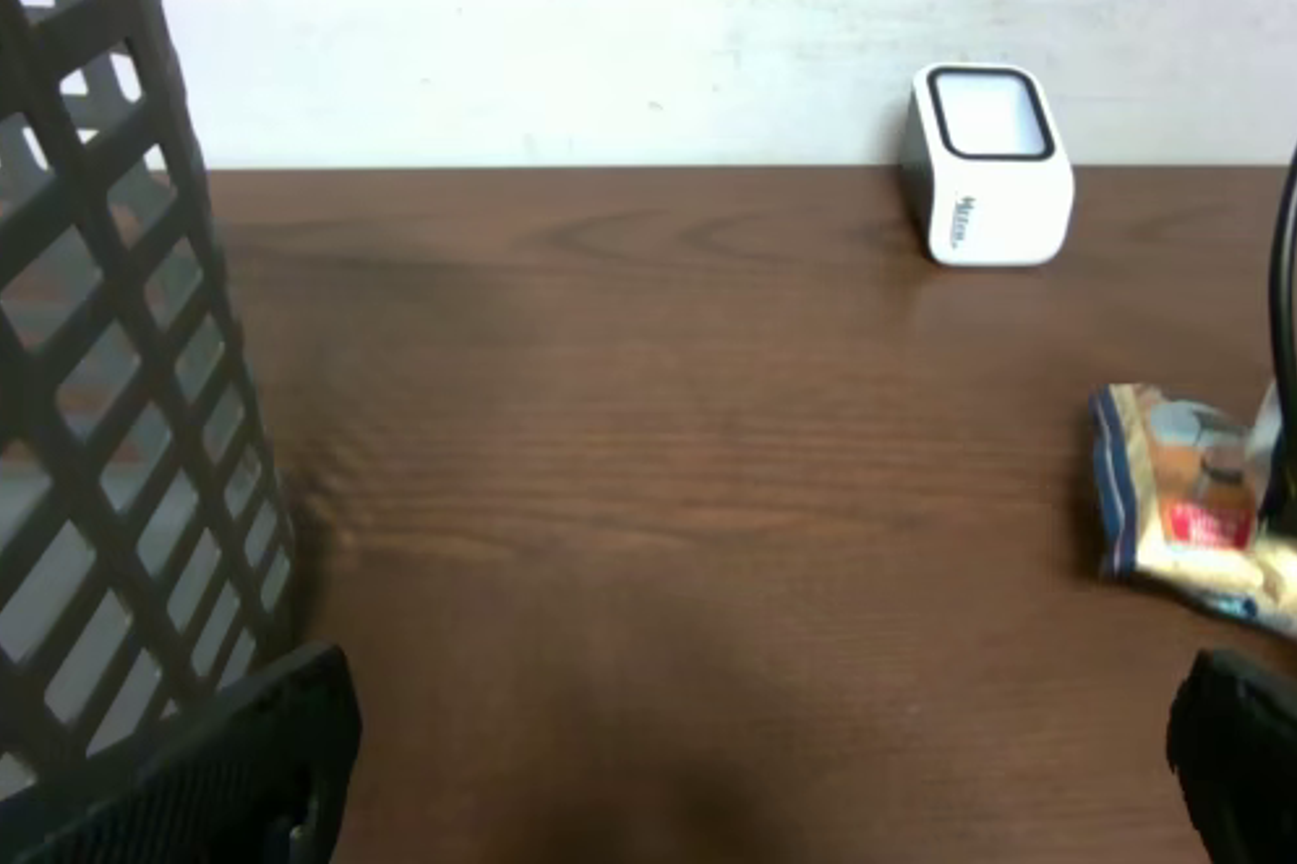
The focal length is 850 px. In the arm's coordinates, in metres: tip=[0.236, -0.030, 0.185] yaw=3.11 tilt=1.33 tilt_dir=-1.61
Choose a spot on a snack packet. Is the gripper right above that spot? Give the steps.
Snack packet: pixel (1201, 512)
Where the gripper would land: below the image
Error right in the image ≈ 0.170 m
Error up in the image ≈ 0.157 m
Image right, in the arm's axes = (cos(yaw), sin(yaw)) = (cos(3.11), sin(3.11)) = (-1.000, 0.032)
Image up, in the arm's axes = (-sin(yaw), cos(yaw)) = (-0.032, -1.000)
Move = error right * image right + error up * image up = 0.170 * (-1.000, 0.032) + 0.157 * (-0.032, -1.000) = (-0.175, -0.152) m
Goal = tip + move = (0.236, -0.030) + (-0.175, -0.152) = (0.061, -0.182) m
Distance to move = sqrt((-0.175)^2 + (-0.152)^2) = 0.232 m
Lined up (within 0.02 m)? 0.232 >= 0.02, so no
